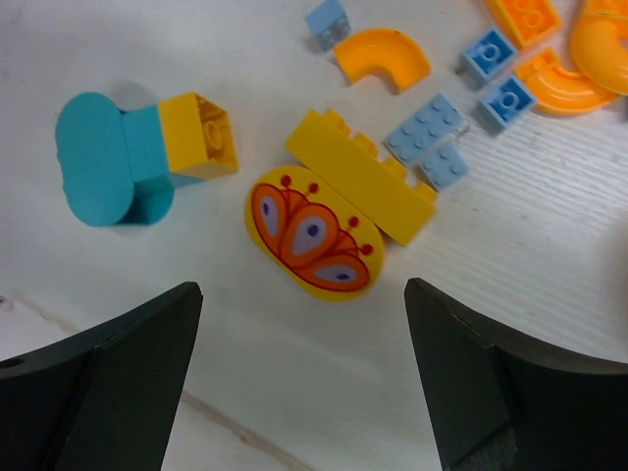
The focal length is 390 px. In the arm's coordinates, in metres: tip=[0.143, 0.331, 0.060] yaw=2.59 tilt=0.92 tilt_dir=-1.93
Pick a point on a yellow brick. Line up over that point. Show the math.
Yellow brick: pixel (374, 186)
Going straight down, the gripper lands at: (307, 286)
Gap right in the picture ~ 0.028 m
Gap up in the picture ~ 0.038 m
Picture right, in the arm's axes = (cos(yaw), sin(yaw)) = (cos(2.59), sin(2.59)) = (-0.852, 0.524)
Picture up, in the arm's axes = (-sin(yaw), cos(yaw)) = (-0.524, -0.852)
Move = gap right * picture right + gap up * picture up = 0.028 * (-0.852, 0.524) + 0.038 * (-0.524, -0.852) = (-0.044, -0.018) m
Goal = tip + move = (0.143, 0.331) + (-0.044, -0.018) = (0.099, 0.313) m
Distance to move = sqrt((-0.044)**2 + (-0.018)**2) = 0.048 m
Already lined up (within 0.02 m)? 0.048 >= 0.02, so no
